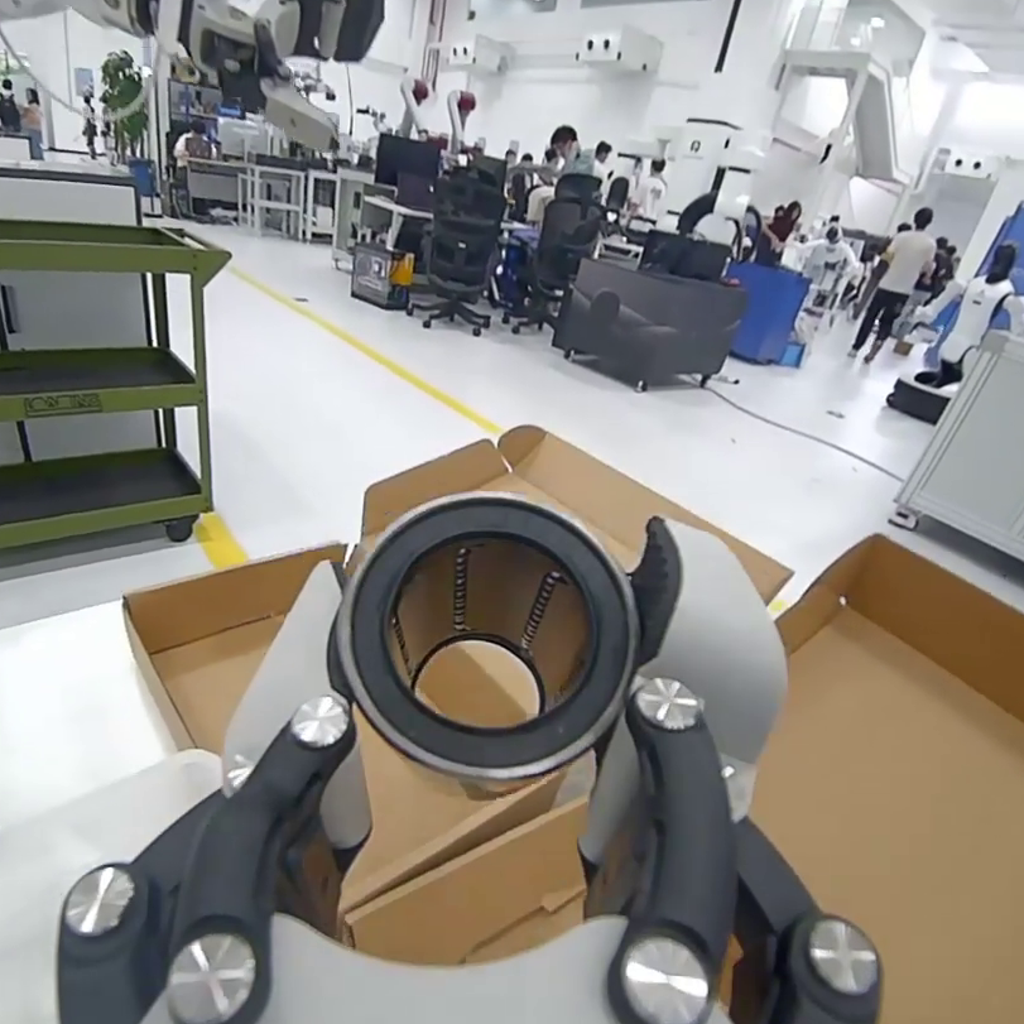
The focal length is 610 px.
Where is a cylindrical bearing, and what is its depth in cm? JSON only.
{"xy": [500, 571], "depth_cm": 11.6}
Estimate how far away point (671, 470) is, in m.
2.520
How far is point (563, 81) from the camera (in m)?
5.514
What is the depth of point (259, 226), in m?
4.740
